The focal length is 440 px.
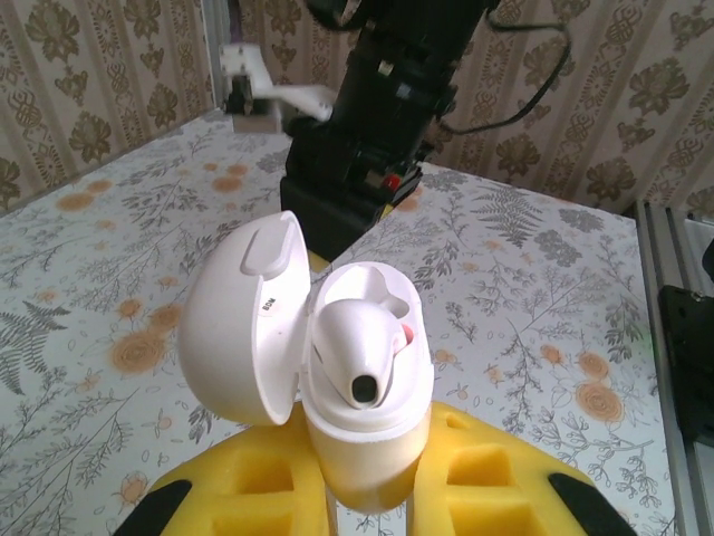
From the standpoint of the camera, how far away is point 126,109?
25.53 inches

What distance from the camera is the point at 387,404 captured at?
0.198 ft

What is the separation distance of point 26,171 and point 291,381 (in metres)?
0.64

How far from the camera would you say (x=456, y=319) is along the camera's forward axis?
0.43m

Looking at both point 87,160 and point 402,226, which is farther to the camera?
point 87,160

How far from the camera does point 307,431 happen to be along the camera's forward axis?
0.239ft

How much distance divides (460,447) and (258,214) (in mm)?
501

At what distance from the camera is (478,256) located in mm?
515

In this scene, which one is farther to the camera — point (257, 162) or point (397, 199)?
point (257, 162)

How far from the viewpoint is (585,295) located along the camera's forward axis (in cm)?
47.8

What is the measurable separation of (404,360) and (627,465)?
36.0 cm

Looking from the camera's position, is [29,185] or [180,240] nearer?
[180,240]

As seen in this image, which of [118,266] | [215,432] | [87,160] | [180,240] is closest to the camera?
[215,432]

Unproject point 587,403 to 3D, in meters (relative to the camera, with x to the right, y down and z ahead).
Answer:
(0.195, 0.116, 0.372)

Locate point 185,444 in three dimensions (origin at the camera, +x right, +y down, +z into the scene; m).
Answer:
(-0.128, 0.128, 0.315)

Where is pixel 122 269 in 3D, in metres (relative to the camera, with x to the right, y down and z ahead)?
(-0.247, 0.001, 0.446)

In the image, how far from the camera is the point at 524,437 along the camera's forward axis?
1.124 feet

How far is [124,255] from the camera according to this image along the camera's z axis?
0.46 m

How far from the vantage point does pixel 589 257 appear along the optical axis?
0.53m

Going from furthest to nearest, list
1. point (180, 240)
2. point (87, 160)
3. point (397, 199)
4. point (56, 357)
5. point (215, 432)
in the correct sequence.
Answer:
point (87, 160)
point (180, 240)
point (56, 357)
point (215, 432)
point (397, 199)

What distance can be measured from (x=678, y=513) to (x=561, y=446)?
0.275 feet

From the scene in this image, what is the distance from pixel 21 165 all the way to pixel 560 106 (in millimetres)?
721

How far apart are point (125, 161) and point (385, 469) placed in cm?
66.7
